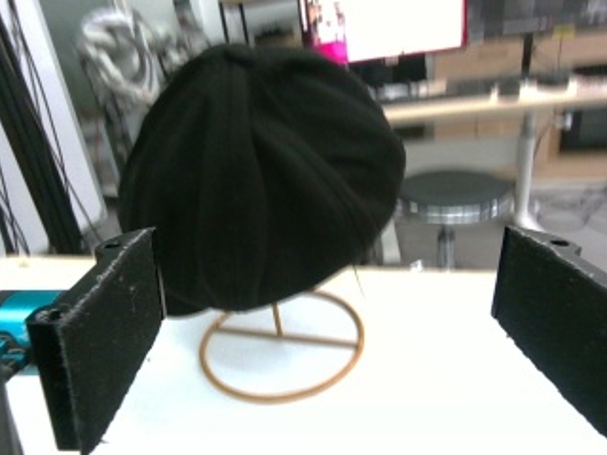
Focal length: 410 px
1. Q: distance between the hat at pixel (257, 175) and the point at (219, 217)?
approx 0.033 meters
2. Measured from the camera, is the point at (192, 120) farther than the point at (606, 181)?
No
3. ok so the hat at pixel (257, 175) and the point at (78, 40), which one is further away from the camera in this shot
The point at (78, 40) is more distant.
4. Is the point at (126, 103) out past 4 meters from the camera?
No
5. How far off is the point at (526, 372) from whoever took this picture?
Close to 0.326 meters.
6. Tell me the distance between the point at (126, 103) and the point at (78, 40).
Around 0.446 meters, point to point.
